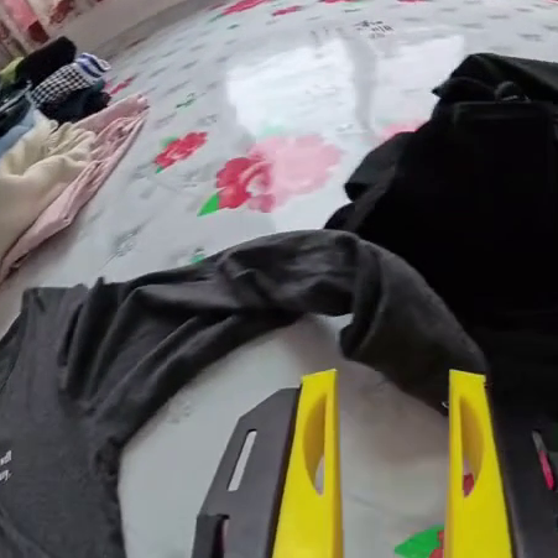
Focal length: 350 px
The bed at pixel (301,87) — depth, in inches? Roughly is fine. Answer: 23in
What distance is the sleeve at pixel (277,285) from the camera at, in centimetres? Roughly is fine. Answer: 32cm
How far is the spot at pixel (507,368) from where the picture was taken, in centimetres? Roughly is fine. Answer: 21cm
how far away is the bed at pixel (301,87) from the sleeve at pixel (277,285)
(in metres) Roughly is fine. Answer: 0.45m
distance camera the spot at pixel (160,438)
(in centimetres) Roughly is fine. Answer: 31cm
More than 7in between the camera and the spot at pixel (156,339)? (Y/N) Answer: Y
